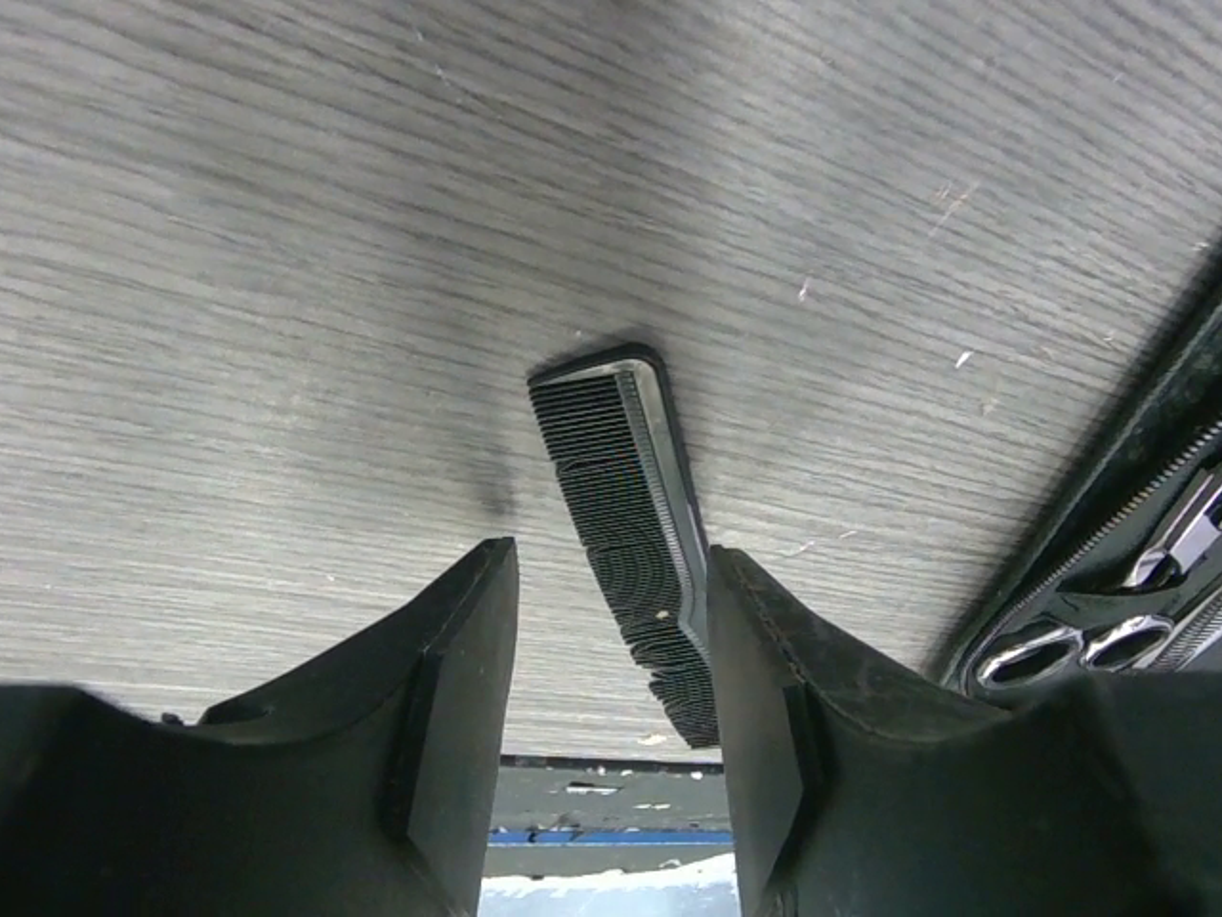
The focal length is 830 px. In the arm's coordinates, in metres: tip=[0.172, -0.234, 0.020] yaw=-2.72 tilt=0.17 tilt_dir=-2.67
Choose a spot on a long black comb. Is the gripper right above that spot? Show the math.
Long black comb: pixel (602, 400)
Spot straight below the gripper: (598, 529)
Gap right in the image: about 0.001 m
Gap up in the image: about 0.035 m
Image right, in the arm's axes = (cos(yaw), sin(yaw)) = (cos(-2.72), sin(-2.72)) = (-0.912, -0.409)
Image up, in the arm's axes = (-sin(yaw), cos(yaw)) = (0.409, -0.912)
Move = gap right * image right + gap up * image up = 0.001 * (-0.912, -0.409) + 0.035 * (0.409, -0.912) = (0.013, -0.032) m
Goal = tip + move = (0.172, -0.234) + (0.013, -0.032) = (0.185, -0.266) m
Distance to move = sqrt(0.013^2 + (-0.032)^2) = 0.035 m
Lined up (within 0.02 m)? 0.035 >= 0.02, so no
